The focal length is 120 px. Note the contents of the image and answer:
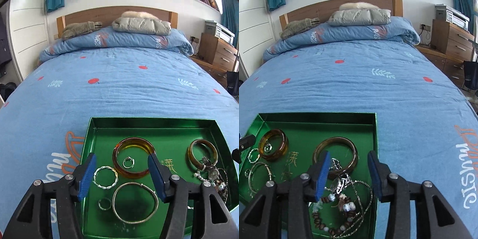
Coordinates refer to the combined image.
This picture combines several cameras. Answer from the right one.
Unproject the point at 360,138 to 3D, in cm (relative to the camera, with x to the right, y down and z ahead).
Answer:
(0.4, 3.5, 21.9)

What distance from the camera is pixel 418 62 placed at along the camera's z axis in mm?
521

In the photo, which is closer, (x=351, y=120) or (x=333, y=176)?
(x=333, y=176)

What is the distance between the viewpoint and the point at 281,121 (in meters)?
0.25

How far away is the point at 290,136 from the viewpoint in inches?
8.74

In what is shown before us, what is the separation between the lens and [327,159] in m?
0.10

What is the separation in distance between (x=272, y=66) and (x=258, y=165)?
0.77 metres

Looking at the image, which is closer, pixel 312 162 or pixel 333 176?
pixel 333 176

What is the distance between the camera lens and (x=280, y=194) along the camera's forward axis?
0.06 meters

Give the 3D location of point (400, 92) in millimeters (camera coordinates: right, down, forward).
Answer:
(121, -76, 322)

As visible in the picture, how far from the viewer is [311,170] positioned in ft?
0.27

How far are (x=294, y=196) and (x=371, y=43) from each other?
93.7cm

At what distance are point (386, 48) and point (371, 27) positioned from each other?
0.33 meters

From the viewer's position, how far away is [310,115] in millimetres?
229

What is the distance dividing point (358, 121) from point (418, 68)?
1.393ft

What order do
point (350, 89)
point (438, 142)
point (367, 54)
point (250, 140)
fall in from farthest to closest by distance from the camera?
point (367, 54)
point (350, 89)
point (438, 142)
point (250, 140)

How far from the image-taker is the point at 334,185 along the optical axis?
15.4 centimetres
